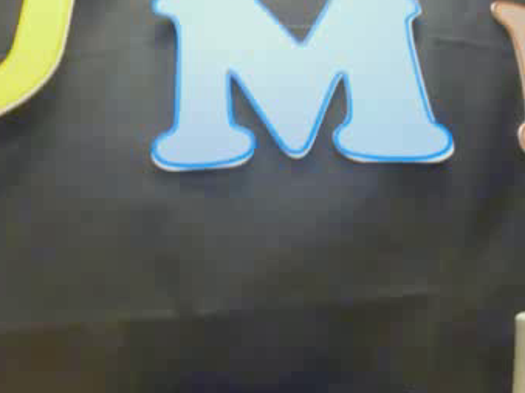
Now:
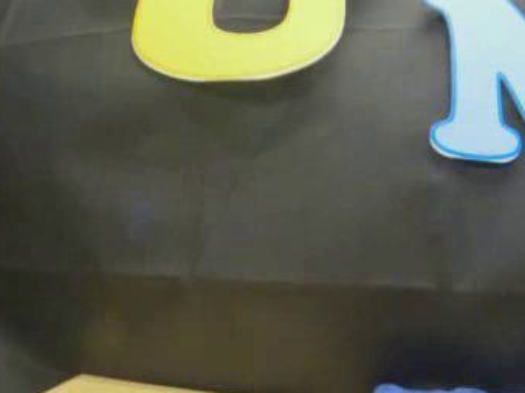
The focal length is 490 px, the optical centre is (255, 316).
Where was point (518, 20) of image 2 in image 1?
[257, 12]
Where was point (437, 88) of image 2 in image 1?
[164, 100]
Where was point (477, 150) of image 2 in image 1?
[205, 158]
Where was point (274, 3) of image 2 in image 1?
[4, 42]
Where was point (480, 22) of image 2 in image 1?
[213, 21]
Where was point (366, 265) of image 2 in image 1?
[97, 300]
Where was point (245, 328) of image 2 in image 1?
out of view
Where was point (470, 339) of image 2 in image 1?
[228, 364]
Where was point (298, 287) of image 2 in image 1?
[34, 332]
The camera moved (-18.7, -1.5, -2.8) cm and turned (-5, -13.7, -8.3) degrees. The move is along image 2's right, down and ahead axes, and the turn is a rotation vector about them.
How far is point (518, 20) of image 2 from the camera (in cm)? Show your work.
Match in image 1: (257, 12)
Lens distortion: too large to triangulate
Estimated depth ≈ 52.9 cm
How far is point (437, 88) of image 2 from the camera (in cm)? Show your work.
Match in image 1: (164, 100)
Lens distortion: too large to triangulate
Estimated depth ≈ 57.7 cm
